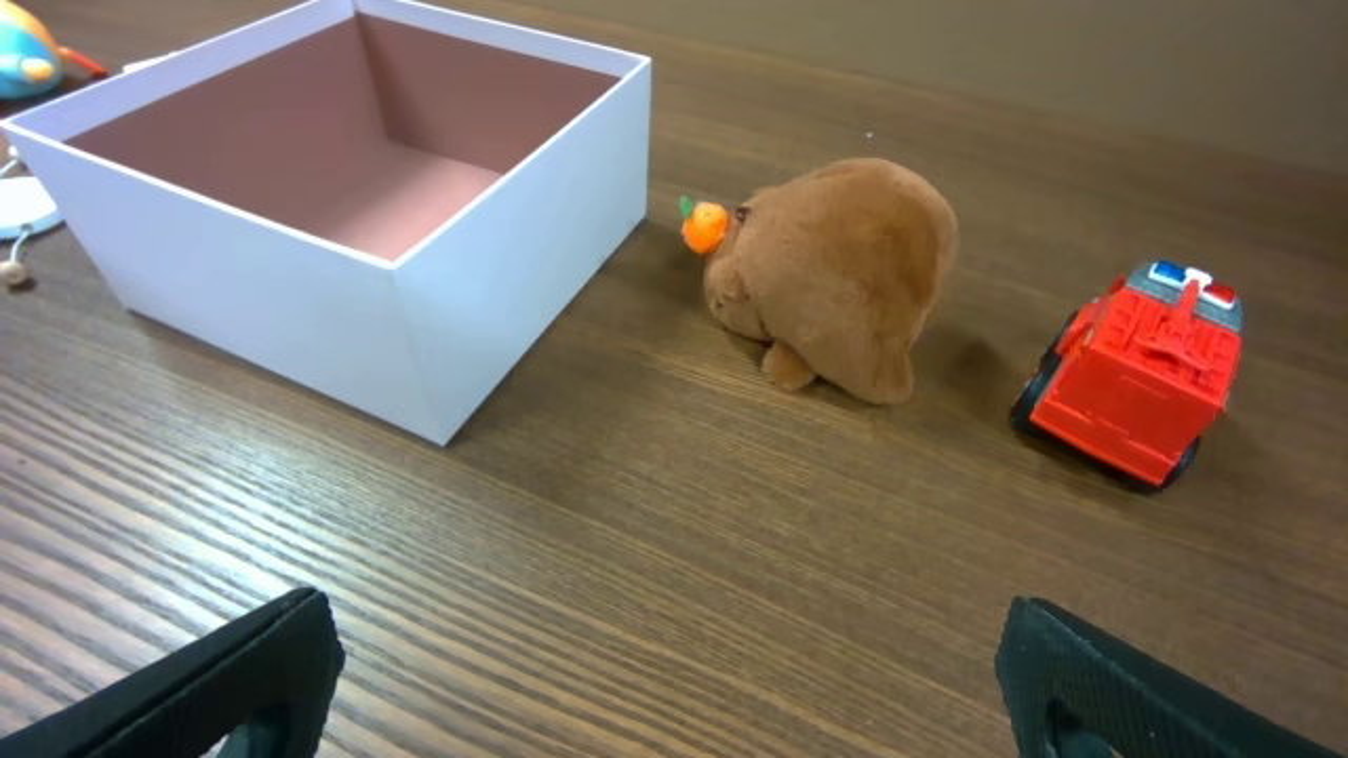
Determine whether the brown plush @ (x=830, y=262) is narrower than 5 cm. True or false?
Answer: false
